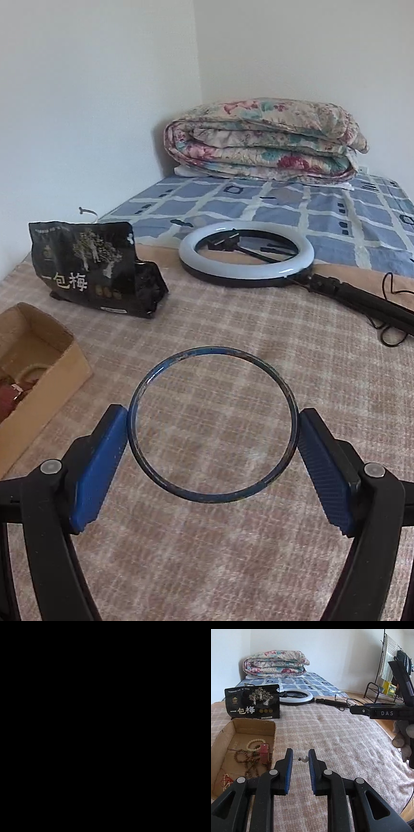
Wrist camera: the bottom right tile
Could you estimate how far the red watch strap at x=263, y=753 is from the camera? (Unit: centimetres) 22.8 cm.
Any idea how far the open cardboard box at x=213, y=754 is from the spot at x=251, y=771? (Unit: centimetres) 12.0 cm.
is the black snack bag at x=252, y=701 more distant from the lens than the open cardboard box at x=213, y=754 Yes.
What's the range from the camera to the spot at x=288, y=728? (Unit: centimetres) 39.3 cm.
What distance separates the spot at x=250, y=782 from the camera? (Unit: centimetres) 6.0 cm.
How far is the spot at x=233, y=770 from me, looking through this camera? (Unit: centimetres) 21.4 cm.
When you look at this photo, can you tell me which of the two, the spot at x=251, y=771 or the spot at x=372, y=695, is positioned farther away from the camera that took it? The spot at x=372, y=695.
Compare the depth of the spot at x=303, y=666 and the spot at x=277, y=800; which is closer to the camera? The spot at x=277, y=800.
